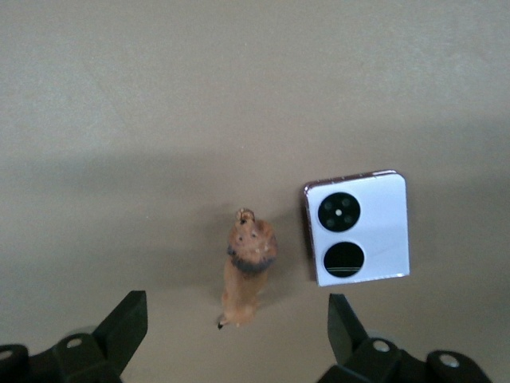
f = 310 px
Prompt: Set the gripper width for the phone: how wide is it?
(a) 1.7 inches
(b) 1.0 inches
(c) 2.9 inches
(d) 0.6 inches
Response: (c)

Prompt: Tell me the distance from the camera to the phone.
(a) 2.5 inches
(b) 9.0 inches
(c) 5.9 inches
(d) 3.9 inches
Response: (b)

